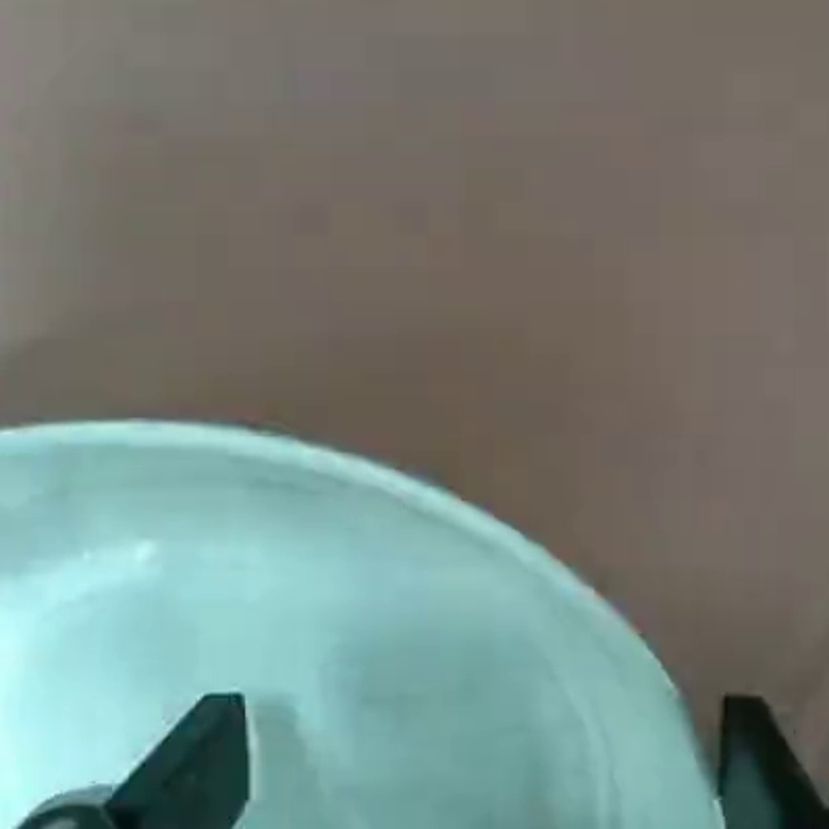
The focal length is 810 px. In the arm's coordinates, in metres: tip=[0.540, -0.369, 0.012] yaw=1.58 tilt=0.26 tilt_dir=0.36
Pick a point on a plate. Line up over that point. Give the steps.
Plate: at (474, 751)
Going straight down, the gripper lands at: (488, 706)
Error right in the picture ≈ -0.003 m
Error up in the picture ≈ -0.011 m
Picture right, in the arm's axes = (cos(yaw), sin(yaw)) = (cos(1.58), sin(1.58)) = (-0.009, 1.000)
Picture up, in the arm's axes = (-sin(yaw), cos(yaw)) = (-1.000, -0.009)
Move = error right * picture right + error up * picture up = -0.003 * (-0.009, 1.000) + (-0.011) * (-1.000, -0.009) = (0.011, -0.003) m
Target = tip + move = (0.540, -0.369) + (0.011, -0.003) = (0.551, -0.372) m
Length of the move = sqrt(0.011^2 + (-0.003)^2) = 0.011 m
Already lined up (within 0.02 m)? 0.011 < 0.02, so yes
